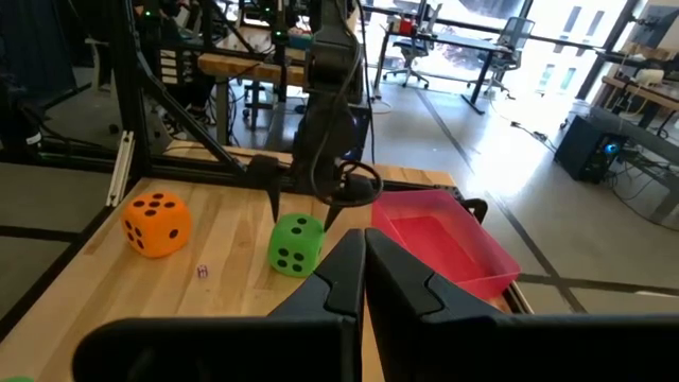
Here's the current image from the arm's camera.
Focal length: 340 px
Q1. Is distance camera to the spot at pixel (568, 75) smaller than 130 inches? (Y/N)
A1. N

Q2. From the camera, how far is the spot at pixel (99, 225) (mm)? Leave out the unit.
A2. 607

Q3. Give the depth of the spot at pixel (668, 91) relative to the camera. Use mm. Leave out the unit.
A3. 2759

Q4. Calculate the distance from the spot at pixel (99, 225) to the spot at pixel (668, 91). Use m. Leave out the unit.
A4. 3.865

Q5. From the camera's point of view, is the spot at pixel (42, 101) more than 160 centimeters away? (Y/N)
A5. Y

